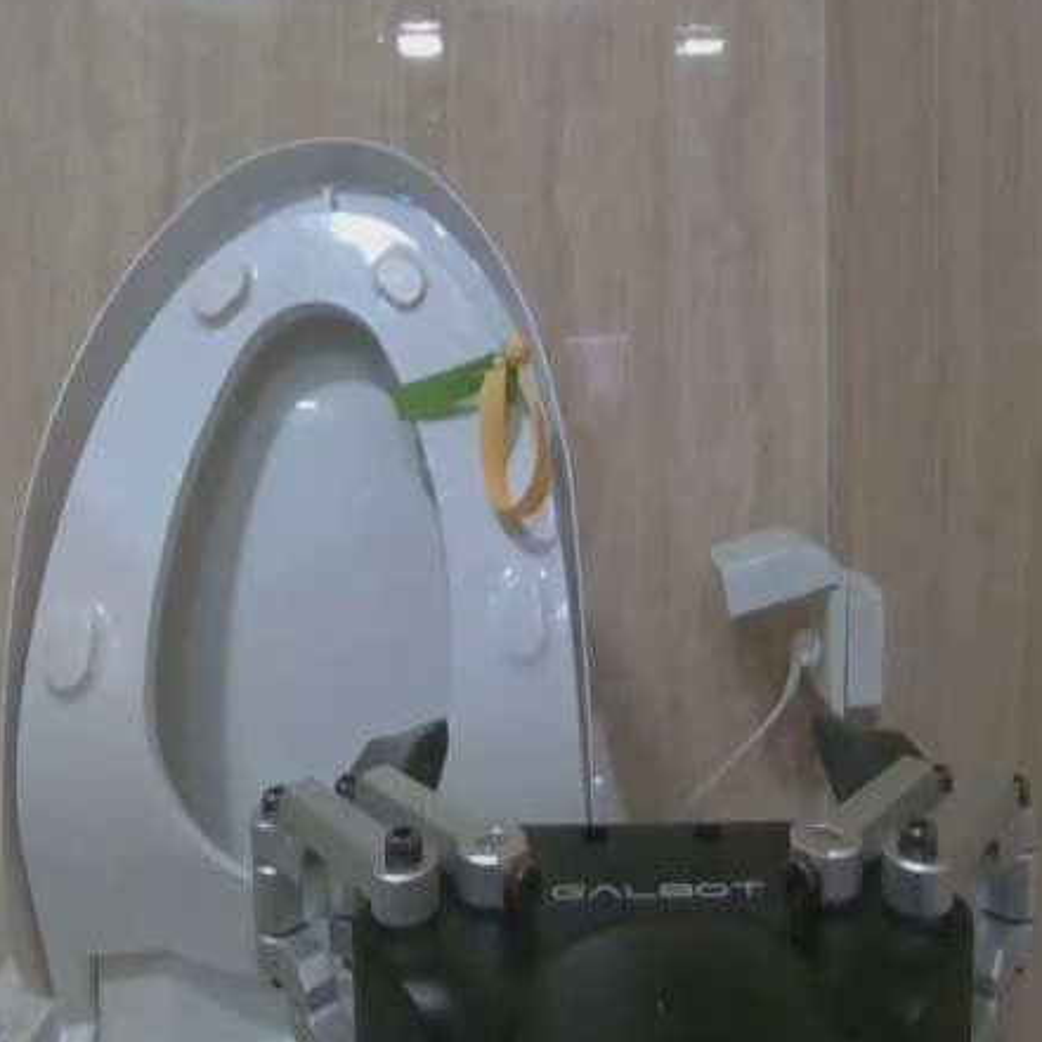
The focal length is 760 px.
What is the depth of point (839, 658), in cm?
74.0
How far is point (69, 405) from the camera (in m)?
0.544
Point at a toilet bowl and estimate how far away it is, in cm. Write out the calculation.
Position in the image: (270, 572)
Edges: (11, 638), (580, 563)
Size in the image = √((580 − 11)² + (638 − 563)²) = 574 px
Real size ≈ 40.1 cm
Distance from the camera = focal length × real size / size in the image = 760 × 40.1 / 574 = 53.1 cm
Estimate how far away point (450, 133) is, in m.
0.828
